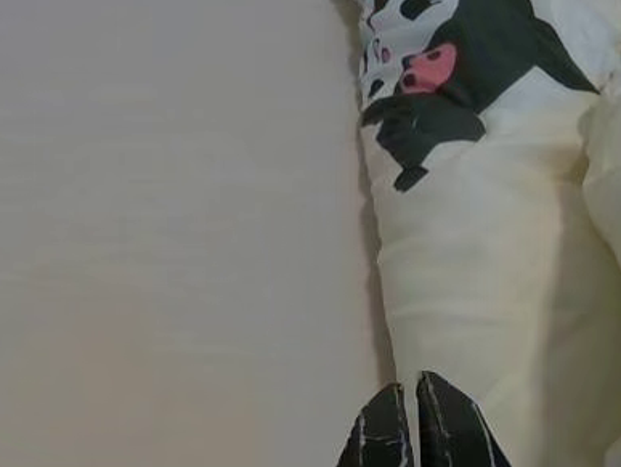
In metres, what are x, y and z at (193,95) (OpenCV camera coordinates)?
(-0.071, -0.084, 0.414)

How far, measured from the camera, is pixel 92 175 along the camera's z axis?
0.351 meters

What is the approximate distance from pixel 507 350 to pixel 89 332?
0.555 feet

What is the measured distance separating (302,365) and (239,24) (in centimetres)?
29.6

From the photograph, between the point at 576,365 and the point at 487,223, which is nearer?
the point at 576,365

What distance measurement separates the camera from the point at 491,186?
11.07 inches

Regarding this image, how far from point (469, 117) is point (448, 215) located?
0.281 feet

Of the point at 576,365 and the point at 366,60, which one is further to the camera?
the point at 366,60

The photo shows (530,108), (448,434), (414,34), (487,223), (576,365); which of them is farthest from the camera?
(414,34)

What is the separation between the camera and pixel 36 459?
23.0 centimetres

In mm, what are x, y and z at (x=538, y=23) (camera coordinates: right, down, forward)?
(131, -121, 375)

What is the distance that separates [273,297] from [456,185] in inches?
3.82

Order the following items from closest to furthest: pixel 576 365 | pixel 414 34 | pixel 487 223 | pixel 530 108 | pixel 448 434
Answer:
pixel 448 434 → pixel 576 365 → pixel 487 223 → pixel 530 108 → pixel 414 34

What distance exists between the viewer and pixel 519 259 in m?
0.250

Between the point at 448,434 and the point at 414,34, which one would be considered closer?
the point at 448,434

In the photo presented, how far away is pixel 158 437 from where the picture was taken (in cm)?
24.1

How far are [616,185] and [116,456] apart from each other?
0.675 feet

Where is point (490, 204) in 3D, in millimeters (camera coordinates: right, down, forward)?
(76, -12, 272)

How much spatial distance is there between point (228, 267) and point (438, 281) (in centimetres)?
10.7

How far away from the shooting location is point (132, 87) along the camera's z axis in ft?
1.356

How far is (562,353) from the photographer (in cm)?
21.7

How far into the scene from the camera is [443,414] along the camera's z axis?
0.295 feet

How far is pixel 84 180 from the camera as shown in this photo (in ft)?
1.137
